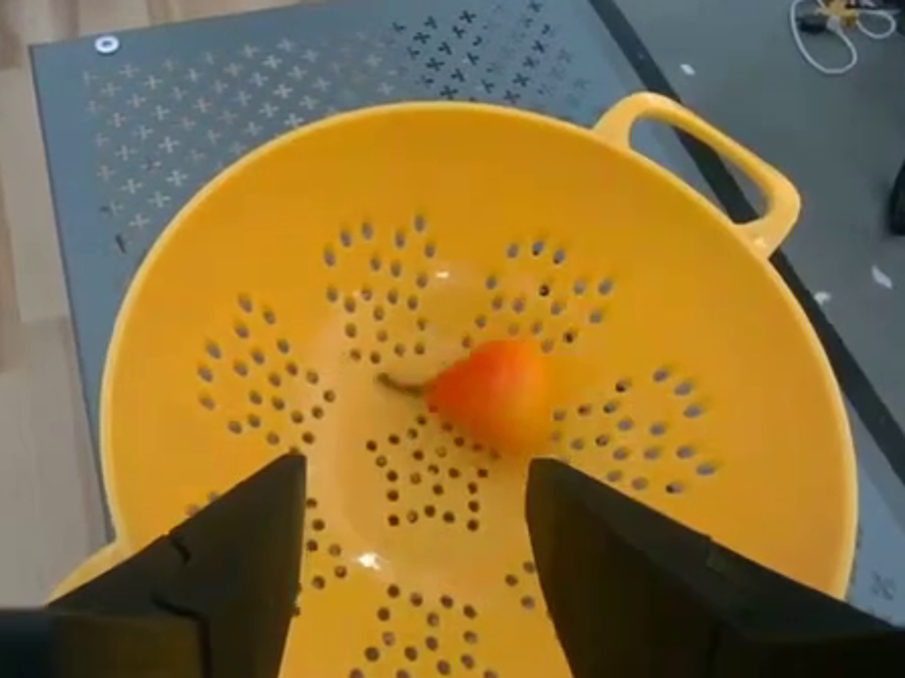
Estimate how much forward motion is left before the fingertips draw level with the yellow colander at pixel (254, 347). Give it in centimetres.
6.7cm

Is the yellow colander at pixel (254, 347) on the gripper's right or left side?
left

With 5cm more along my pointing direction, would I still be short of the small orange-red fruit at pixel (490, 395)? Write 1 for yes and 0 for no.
1

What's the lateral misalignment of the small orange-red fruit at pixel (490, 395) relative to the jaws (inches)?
right by 1.0in

